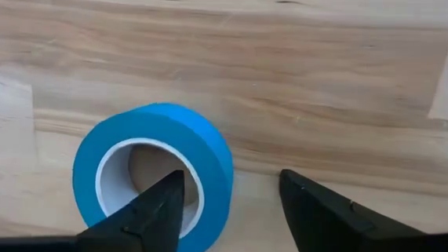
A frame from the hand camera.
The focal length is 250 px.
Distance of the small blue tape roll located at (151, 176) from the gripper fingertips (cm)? 4.0
